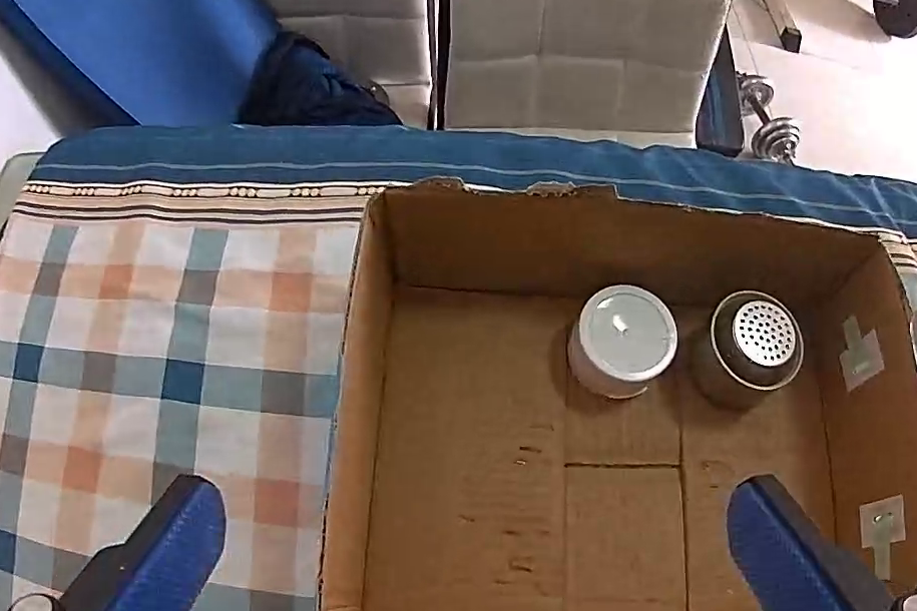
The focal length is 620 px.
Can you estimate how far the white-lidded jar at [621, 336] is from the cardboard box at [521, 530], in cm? 12.4 centimetres
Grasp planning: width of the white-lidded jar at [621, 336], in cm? 6.0 centimetres
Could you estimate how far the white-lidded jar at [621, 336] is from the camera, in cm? 34.7 centimetres
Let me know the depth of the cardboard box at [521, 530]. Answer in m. 0.325 metres
